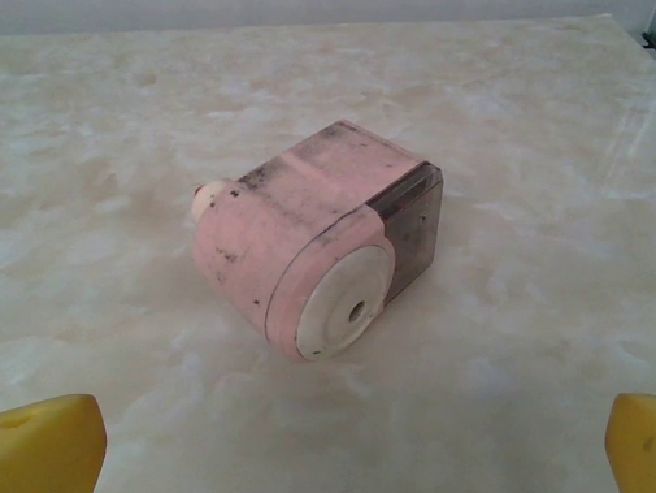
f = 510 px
### Find the depth of the pink pencil sharpener seen at [316, 237]. Round it. Tell me briefly.
17cm or so.

### Which is closer to the camera if you compare point [22, 468] and point [75, 1]? Tell me briefly.
Point [22, 468] is closer to the camera.

### Which is the closer of the two, point [641, 256] or point [13, 220]? Tell me briefly.
Looks like point [641, 256].

### Of point [586, 315] and point [8, 219], which one is farther from the camera? Tell me briefly.
Point [8, 219] is further away.

### Is point [447, 262] less than 40cm out from the lens?
yes

